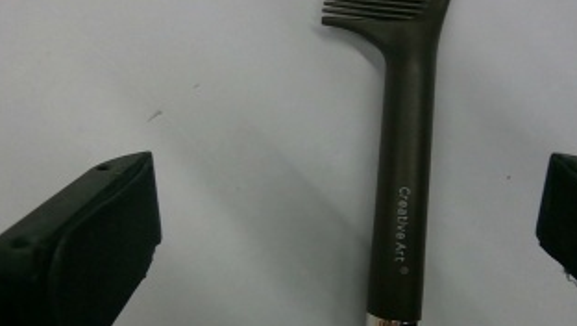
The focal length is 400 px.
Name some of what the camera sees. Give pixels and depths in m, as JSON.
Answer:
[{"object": "dark comb", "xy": [404, 150], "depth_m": 0.140}]

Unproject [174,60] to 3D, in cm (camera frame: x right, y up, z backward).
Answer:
(-4.4, 4.0, -15.7)

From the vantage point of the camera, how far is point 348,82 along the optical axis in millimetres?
157

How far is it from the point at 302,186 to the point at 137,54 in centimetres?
8.2

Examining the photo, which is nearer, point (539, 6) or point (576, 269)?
point (576, 269)

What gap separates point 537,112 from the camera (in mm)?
156

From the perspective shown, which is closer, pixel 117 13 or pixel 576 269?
pixel 576 269

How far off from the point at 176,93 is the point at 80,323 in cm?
10.5

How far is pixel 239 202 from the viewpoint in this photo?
156 mm

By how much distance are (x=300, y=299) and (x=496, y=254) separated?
0.079 m

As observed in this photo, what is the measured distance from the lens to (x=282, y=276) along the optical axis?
0.156 m

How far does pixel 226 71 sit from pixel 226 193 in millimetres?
47

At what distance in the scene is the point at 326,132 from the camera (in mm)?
157

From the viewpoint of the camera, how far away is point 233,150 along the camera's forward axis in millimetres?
157

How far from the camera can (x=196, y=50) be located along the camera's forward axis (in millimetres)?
157

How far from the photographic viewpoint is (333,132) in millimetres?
157

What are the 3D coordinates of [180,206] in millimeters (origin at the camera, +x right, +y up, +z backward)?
(-41, -16, -156)
